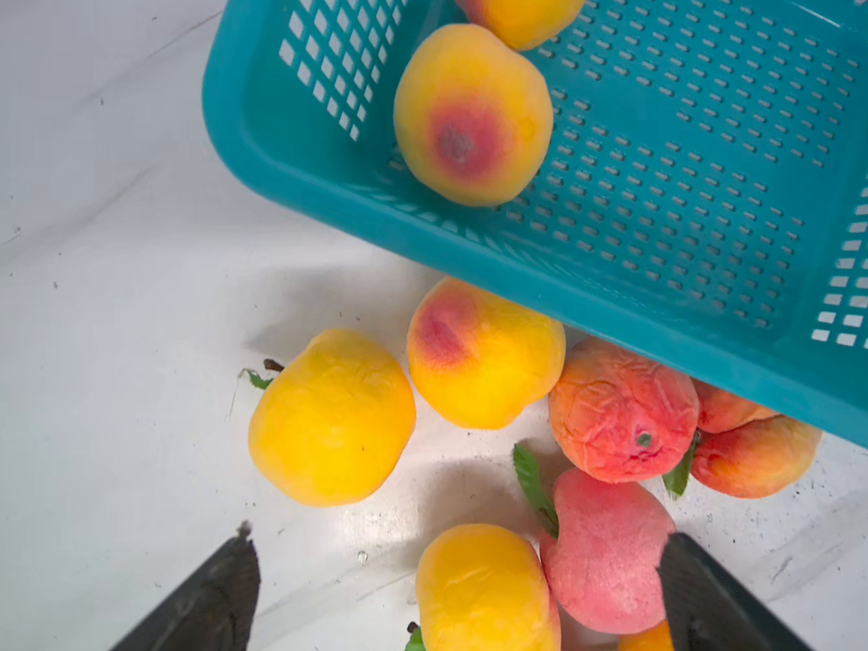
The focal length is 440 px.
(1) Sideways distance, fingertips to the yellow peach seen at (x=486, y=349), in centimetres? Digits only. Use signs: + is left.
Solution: -1.9
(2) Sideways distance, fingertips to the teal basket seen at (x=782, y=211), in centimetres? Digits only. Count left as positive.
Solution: -20.5
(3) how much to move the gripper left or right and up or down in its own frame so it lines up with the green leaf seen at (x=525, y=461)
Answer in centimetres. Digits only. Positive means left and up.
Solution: [-4.9, -10.7]
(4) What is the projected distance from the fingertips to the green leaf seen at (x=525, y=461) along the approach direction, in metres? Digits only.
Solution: 0.129
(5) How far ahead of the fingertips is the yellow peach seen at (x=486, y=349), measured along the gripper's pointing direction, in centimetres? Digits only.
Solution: 9.6
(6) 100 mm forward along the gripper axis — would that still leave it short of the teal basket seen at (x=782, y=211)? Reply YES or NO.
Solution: YES
